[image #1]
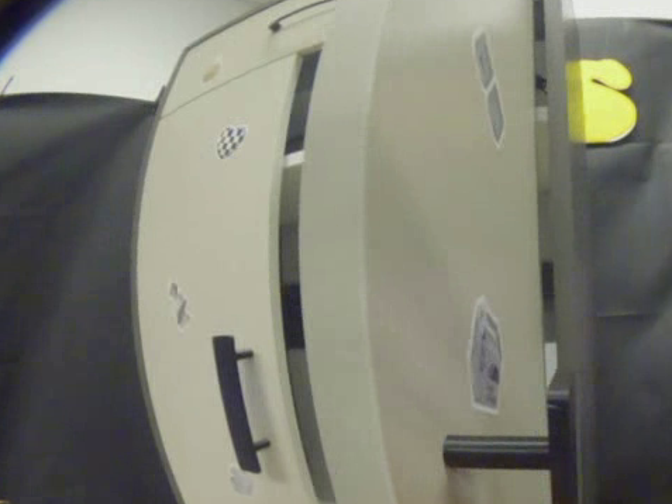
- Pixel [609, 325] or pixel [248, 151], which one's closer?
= pixel [248, 151]
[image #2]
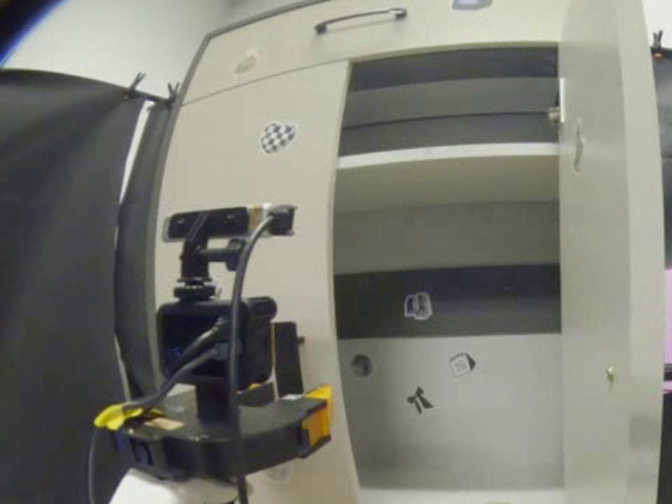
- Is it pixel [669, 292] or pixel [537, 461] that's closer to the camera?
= pixel [537, 461]
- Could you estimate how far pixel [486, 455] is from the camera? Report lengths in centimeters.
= 28.5
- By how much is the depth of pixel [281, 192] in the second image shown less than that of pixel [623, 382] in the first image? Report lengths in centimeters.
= 6.9
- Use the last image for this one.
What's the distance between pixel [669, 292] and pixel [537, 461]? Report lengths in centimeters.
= 22.9
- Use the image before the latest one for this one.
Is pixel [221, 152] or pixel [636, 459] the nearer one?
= pixel [221, 152]
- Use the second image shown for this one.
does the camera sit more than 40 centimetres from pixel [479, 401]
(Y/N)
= N
